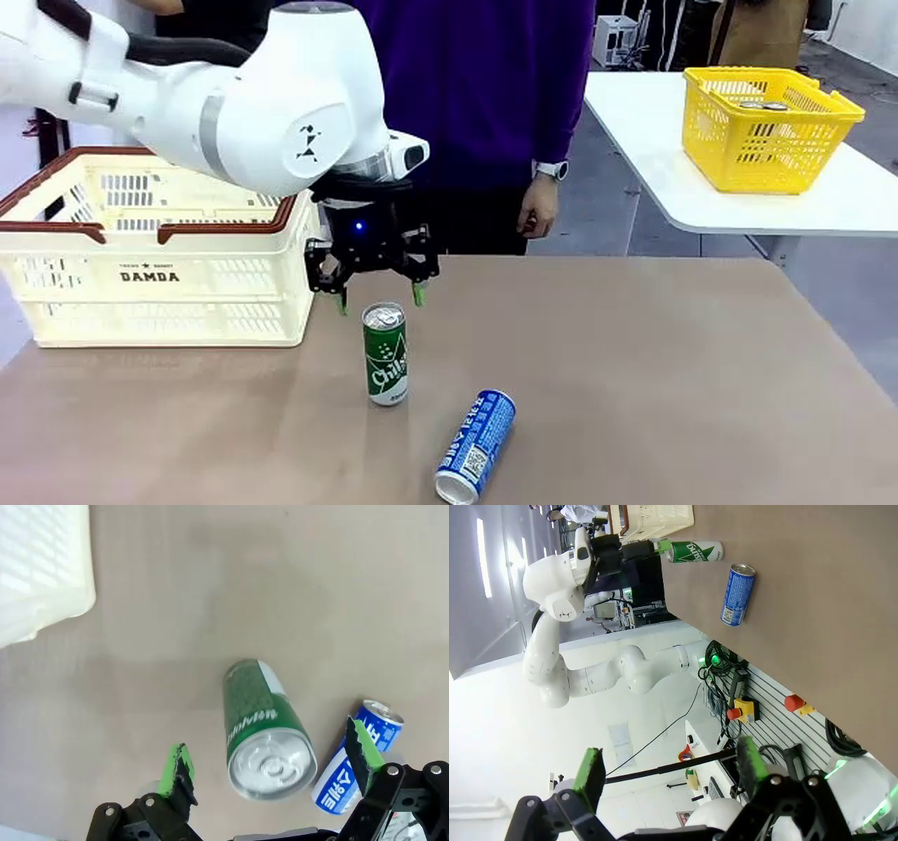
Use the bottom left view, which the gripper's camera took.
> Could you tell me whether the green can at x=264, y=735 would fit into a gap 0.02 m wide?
No
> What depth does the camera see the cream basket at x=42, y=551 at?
0.140 m
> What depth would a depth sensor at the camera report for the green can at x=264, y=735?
0.146 m
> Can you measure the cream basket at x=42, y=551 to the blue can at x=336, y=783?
0.340 m
